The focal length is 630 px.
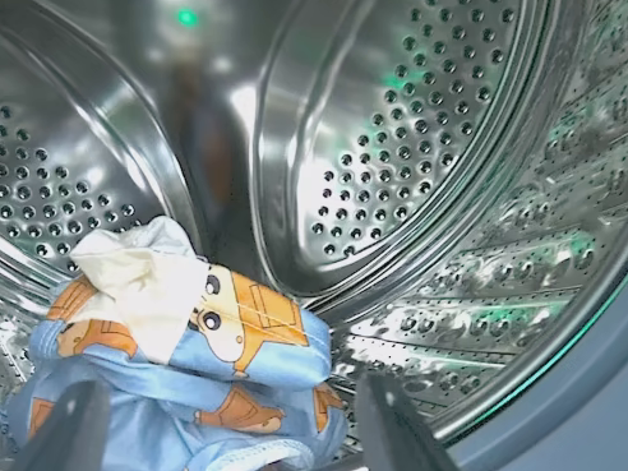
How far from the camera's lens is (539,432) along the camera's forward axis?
0.708 feet

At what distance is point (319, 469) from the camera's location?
0.251 m

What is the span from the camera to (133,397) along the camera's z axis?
0.240m

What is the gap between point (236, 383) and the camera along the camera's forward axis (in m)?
0.251

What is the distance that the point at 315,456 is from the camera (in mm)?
255

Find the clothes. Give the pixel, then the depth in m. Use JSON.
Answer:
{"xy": [188, 375], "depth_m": 0.246}
